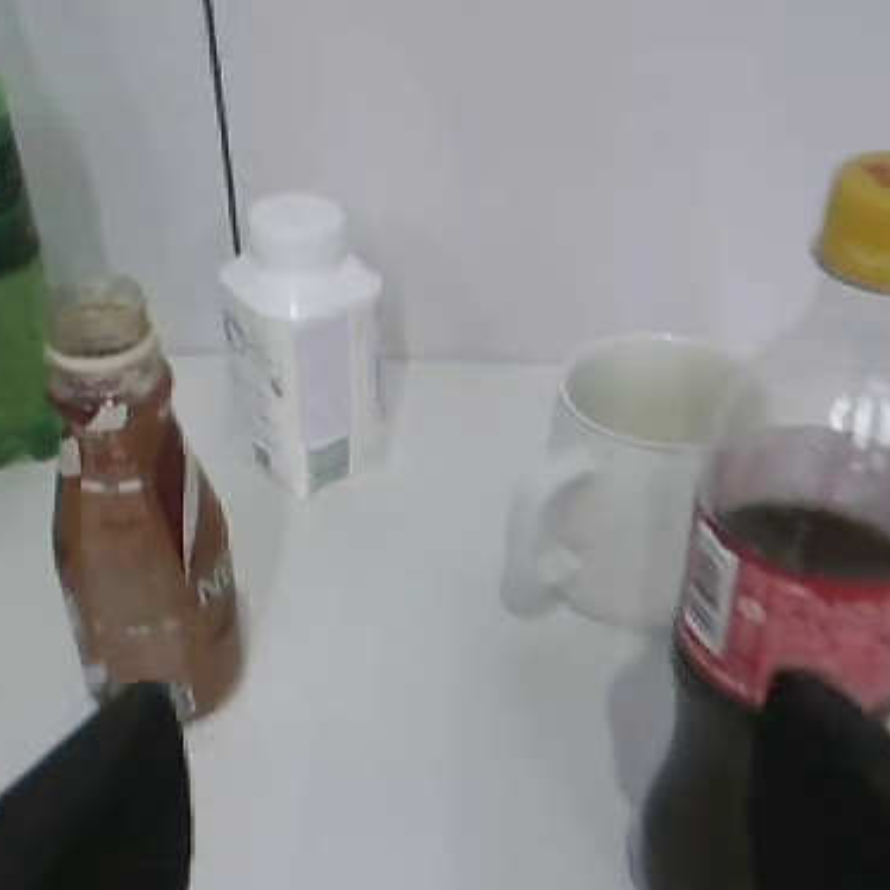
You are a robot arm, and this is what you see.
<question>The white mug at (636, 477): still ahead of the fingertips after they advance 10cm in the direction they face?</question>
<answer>Yes.</answer>
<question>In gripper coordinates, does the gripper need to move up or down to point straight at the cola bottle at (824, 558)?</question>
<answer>Down.</answer>
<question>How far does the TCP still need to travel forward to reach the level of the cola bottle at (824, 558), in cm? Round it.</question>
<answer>Approx. 13cm.</answer>
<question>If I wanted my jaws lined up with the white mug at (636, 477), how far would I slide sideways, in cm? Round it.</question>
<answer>Right 6cm.</answer>
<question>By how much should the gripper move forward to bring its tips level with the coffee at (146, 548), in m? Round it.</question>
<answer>Approx. 0.22m.</answer>
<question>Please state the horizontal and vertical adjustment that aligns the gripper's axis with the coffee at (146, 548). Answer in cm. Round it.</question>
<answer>Left 9cm, down 8cm.</answer>
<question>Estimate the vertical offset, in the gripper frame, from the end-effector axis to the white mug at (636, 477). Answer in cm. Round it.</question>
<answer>Down 8cm.</answer>
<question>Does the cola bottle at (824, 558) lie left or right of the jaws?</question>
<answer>Right.</answer>
